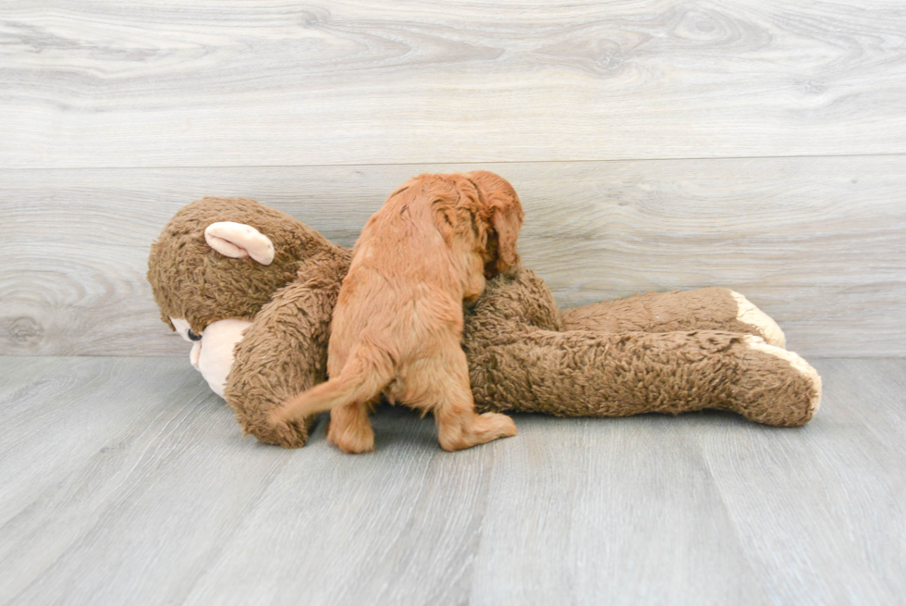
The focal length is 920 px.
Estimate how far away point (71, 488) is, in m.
0.879
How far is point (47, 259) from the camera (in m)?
1.197
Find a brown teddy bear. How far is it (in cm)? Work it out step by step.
Position in the image: (508, 331)
Endpoints: (153, 290), (818, 382)
Span in the image = sqrt((818 - 153)^2 + (382 - 290)^2) = 671 px
Real span ≈ 70.3 cm
Distance = focal length * real span / span in the image = 920 * 70.3 / 671 = 96.4 cm
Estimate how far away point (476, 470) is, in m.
0.873
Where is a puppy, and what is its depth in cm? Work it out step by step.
Position in the image: (414, 310)
Endpoints: (356, 451), (478, 171)
Span in the image = sqrt((478 - 356)^2 + (451 - 171)^2) = 305 px
Real span ≈ 29.7 cm
Distance = focal length * real span / span in the image = 920 * 29.7 / 305 = 89.6 cm
